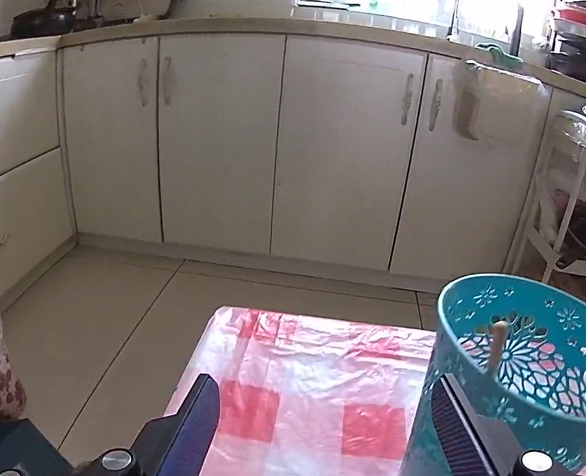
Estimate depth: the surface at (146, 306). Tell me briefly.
Depth: 43.6 inches.

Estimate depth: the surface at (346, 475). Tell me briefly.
Depth: 10.2 inches.

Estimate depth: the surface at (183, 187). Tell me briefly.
Depth: 47.0 inches.

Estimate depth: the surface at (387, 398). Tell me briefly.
Depth: 13.0 inches.

